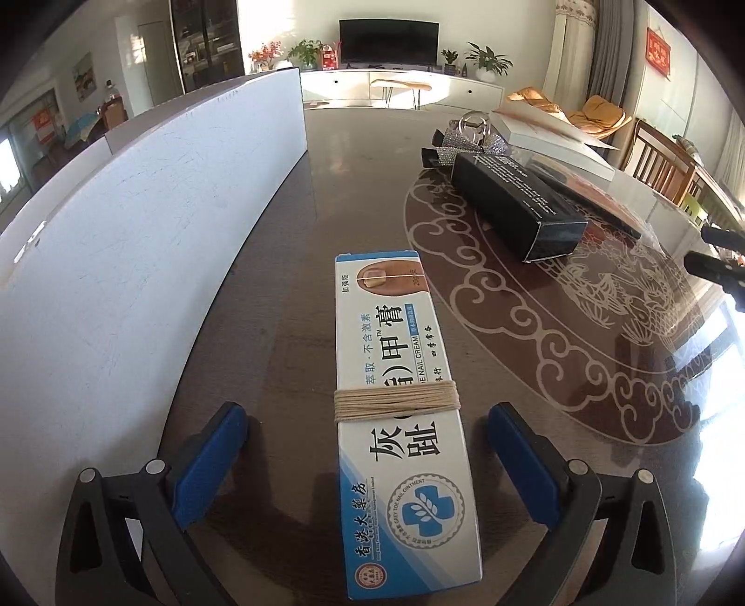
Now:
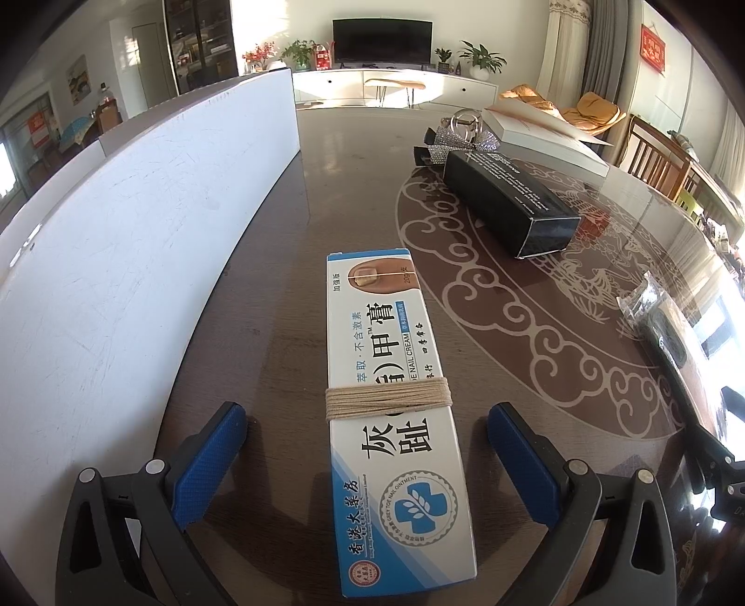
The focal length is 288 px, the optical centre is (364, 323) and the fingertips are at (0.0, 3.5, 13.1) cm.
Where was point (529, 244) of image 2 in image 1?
[537, 247]
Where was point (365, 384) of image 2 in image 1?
[374, 386]
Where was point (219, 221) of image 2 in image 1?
[227, 220]
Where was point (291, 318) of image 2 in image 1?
[298, 318]
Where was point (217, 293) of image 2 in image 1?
[224, 292]
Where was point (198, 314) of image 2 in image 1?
[204, 312]
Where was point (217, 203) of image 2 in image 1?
[225, 201]
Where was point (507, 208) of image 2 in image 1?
[515, 211]
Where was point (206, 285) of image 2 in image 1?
[213, 284]
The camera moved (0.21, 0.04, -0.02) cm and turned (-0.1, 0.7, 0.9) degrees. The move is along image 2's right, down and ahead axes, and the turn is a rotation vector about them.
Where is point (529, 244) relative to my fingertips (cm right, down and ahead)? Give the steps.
Match in image 1: (537, 247)
Lens distortion: too large to triangulate
Depth by eye ≈ 15.6 cm
Right of the camera ≈ 10.5 cm
Down from the camera ≈ -5.1 cm
From the fingertips = (right, down, depth) − fingertips = (10.5, -5.1, 15.6) − (0.0, 3.5, 13.1) = (10.5, -8.6, 2.5) cm
Between the fingers? no
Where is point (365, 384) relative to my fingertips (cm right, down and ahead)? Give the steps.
Match in image 1: (374, 386)
Lens distortion: small
With the camera's turn undone = (374, 386) rotated by (0.1, -0.7, -0.9) degrees = (371, 385)
Parallax in x = 371 − 365 = 6 px, too small to triangulate
Depth by eye ≈ 9.4 cm
Right of the camera = (x − centre x) × depth ÷ focal length = (365 − 364) × 9.4 ÷ 288 = 0.0 cm
Down from the camera = (y − centre y) × depth ÷ focal length = (384 − 323) × 9.4 ÷ 288 = 2.0 cm
From the fingertips = (right, down, depth) − fingertips = (0.0, 2.0, 9.4) − (0.0, 3.5, 13.1) = (0.0, -1.5, -3.7) cm
Between the fingers? no
